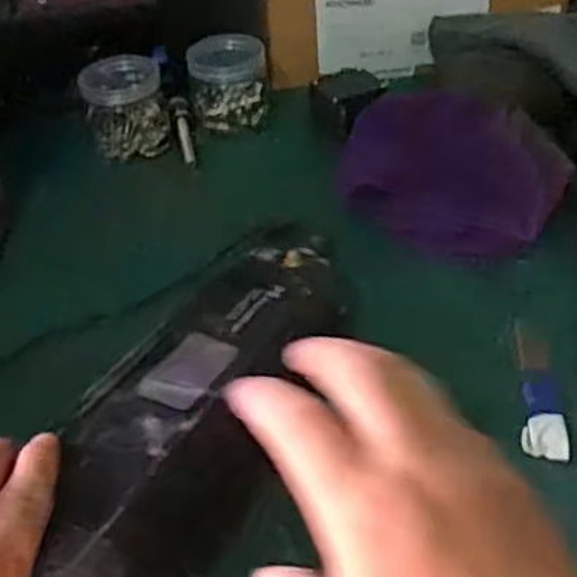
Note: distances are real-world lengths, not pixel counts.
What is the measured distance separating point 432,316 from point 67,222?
29.3 centimetres

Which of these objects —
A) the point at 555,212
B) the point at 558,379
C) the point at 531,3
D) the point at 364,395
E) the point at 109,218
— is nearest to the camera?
the point at 364,395

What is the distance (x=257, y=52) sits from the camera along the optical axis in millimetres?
655

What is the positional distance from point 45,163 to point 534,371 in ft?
1.32

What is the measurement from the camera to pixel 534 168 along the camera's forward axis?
54.1 centimetres

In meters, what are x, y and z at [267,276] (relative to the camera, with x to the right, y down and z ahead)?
(-0.012, -0.007, 0.468)

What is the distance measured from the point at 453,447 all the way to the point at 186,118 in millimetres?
483

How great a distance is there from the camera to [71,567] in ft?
0.98

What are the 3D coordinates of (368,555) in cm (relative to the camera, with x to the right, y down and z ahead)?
(2.3, 7.6, 23.5)

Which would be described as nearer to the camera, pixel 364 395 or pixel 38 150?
pixel 364 395

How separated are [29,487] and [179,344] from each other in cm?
11.9

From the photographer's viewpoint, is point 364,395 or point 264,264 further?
point 264,264

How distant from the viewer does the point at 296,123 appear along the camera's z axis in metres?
0.69

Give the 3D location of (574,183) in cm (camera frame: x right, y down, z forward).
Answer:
(20.5, -7.5, 57.8)

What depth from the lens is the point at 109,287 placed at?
0.59 m

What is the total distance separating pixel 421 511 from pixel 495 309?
278mm

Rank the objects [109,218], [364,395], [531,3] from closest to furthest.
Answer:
[364,395] → [109,218] → [531,3]

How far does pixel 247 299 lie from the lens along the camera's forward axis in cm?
44.8

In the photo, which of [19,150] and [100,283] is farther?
[19,150]

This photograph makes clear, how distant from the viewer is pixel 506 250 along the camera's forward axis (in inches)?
20.55

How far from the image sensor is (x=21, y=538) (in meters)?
0.29

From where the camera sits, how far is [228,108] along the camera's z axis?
675 millimetres

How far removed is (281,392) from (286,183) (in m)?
0.39
